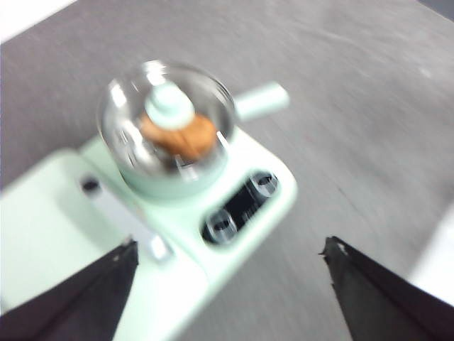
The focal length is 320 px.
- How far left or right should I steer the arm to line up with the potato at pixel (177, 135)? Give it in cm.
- 6 centimeters to the left
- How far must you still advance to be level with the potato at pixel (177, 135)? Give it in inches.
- 10 inches
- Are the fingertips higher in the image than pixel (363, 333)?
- yes
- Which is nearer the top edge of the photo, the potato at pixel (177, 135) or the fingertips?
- the potato at pixel (177, 135)
